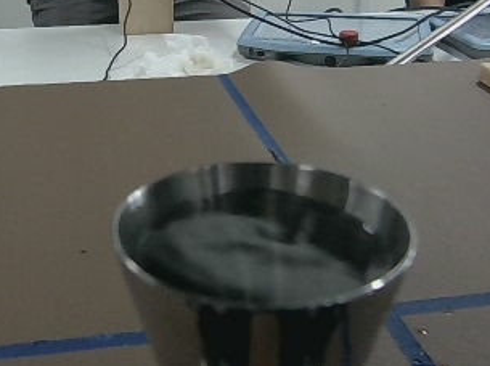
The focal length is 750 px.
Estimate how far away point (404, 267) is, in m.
0.115
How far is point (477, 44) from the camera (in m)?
1.143
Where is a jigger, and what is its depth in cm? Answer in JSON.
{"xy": [264, 268], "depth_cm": 13.7}
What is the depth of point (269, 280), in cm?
13.5
